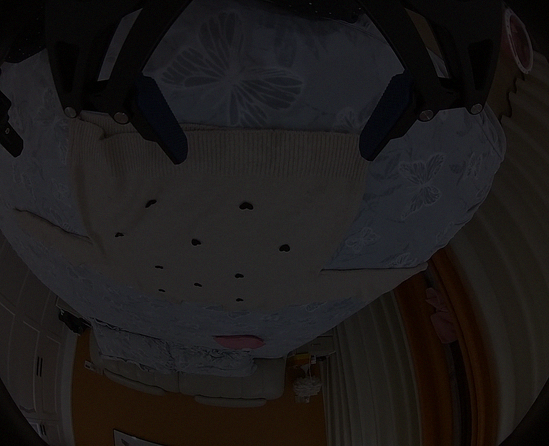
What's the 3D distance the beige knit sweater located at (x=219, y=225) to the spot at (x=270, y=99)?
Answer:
20.2cm.
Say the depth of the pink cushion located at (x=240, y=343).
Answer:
88.8cm.
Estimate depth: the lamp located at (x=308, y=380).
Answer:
155.9cm.
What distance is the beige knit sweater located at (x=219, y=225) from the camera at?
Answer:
32.4cm.
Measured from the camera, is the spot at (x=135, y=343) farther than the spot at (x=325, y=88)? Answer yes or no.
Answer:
Yes.
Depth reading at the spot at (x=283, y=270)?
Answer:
43.0cm.
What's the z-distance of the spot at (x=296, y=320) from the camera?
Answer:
72.2cm.
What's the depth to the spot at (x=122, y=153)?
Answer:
21.4cm.
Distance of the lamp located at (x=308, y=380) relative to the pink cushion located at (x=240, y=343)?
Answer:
121.8cm.
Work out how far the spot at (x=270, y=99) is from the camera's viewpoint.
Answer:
20.0cm.
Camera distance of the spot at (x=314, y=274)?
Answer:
43.9cm.
